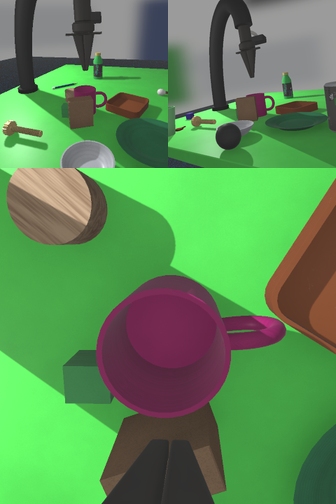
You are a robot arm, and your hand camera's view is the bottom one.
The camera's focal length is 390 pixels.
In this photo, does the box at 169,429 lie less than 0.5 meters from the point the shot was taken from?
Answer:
yes
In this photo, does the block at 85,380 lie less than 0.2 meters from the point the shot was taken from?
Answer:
no
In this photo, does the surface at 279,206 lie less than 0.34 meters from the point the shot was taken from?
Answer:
yes
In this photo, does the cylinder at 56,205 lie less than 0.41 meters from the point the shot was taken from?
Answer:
yes
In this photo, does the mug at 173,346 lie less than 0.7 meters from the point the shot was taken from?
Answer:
yes
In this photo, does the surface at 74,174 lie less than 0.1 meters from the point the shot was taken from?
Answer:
no
